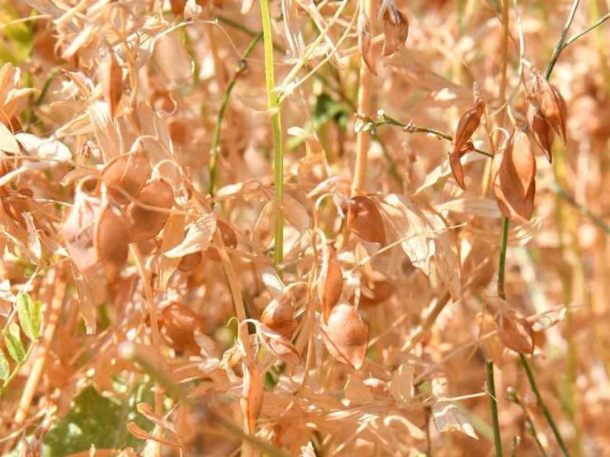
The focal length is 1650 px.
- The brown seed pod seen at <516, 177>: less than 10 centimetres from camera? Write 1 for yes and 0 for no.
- 0
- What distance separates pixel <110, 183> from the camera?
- 25.7 centimetres
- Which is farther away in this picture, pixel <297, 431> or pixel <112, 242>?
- Pixel <297, 431>
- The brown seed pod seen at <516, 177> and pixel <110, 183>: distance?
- 6.8 centimetres
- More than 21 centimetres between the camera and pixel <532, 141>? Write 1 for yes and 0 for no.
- 1
